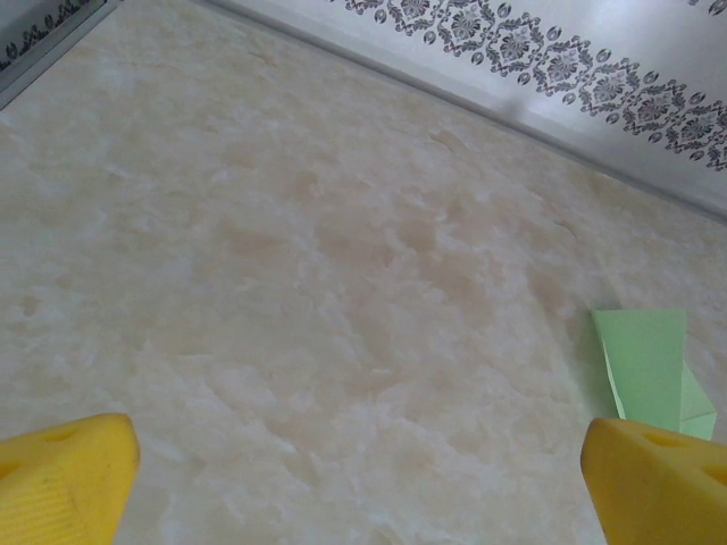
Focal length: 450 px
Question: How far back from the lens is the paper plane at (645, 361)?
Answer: 35.7 centimetres

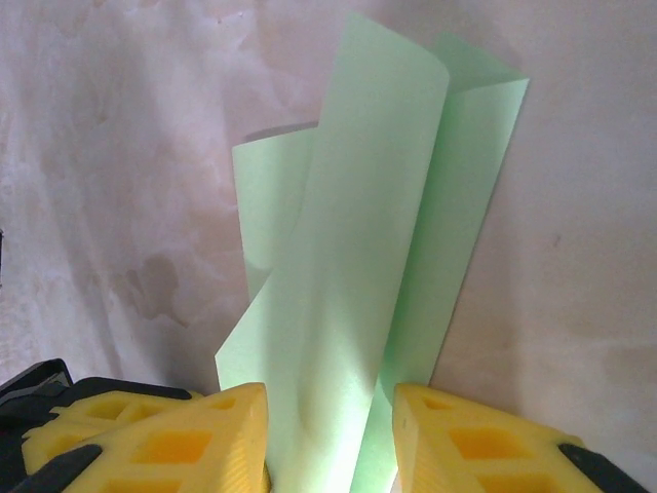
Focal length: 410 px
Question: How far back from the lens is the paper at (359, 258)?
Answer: 8.5 centimetres

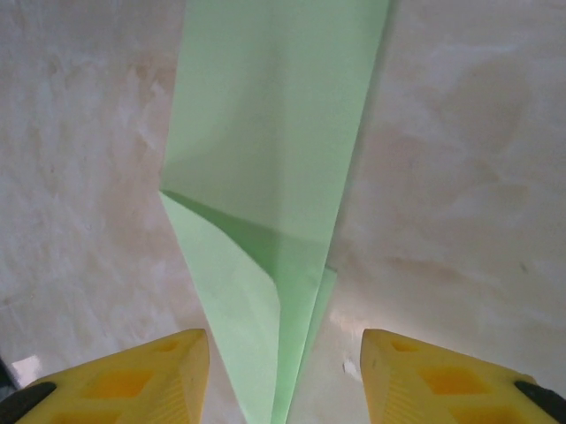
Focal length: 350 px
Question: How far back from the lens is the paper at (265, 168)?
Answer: 14.0 centimetres

